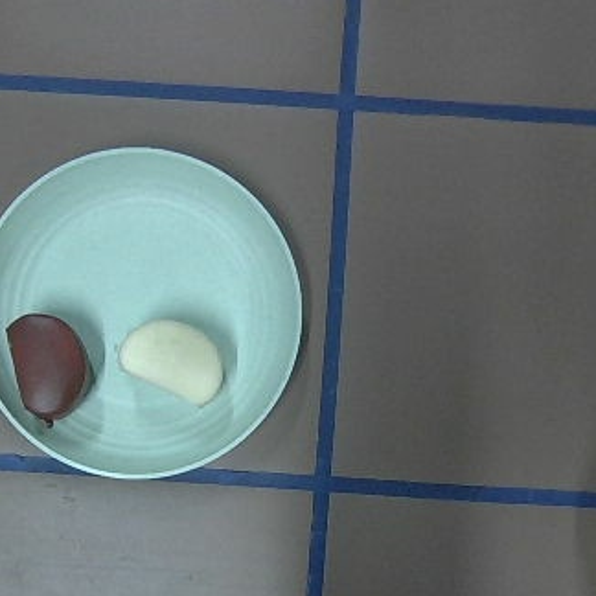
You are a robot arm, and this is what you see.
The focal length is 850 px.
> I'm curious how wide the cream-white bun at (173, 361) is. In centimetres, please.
4.1
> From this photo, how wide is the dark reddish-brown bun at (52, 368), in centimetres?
4.3
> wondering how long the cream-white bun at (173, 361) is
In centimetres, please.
6.2
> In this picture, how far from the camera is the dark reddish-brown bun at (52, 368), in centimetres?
50.3
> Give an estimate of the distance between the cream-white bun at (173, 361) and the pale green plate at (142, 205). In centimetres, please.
11.0
